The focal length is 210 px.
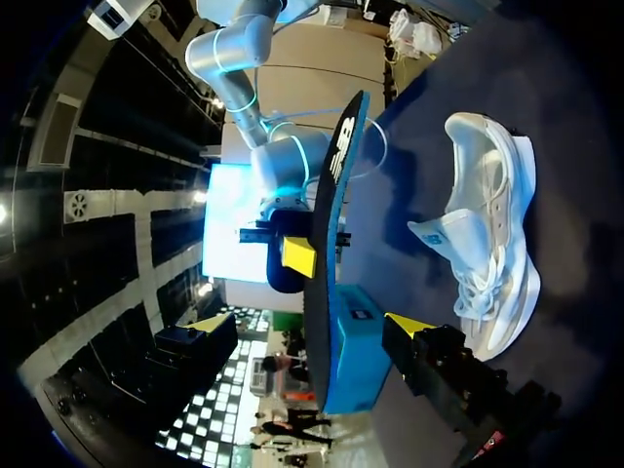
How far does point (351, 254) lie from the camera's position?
89.8 centimetres

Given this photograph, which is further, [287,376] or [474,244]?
[287,376]

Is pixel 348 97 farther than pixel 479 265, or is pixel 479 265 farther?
pixel 348 97

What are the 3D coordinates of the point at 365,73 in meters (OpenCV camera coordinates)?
(0.672, -2.031, 1.864)

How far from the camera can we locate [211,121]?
524.9 cm

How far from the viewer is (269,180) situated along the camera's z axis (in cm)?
37.2

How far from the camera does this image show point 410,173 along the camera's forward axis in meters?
0.443

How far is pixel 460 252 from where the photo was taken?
13.3cm

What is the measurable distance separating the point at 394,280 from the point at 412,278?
0.290 feet

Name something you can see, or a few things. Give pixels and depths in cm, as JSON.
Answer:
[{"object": "insole", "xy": [327, 263], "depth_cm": 11.6}]

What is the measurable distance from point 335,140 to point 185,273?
690.6cm

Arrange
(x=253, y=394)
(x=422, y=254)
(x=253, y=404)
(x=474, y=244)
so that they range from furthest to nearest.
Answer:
(x=253, y=404)
(x=253, y=394)
(x=422, y=254)
(x=474, y=244)

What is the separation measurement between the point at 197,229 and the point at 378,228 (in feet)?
21.659

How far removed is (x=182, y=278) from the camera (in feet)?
18.140

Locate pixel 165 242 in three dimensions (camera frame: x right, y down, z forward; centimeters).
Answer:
(-391.4, 9.1, 457.3)

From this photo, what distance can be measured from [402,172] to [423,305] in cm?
34.0

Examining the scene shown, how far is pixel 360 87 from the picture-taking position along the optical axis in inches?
75.16

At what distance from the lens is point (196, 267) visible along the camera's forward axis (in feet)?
20.272
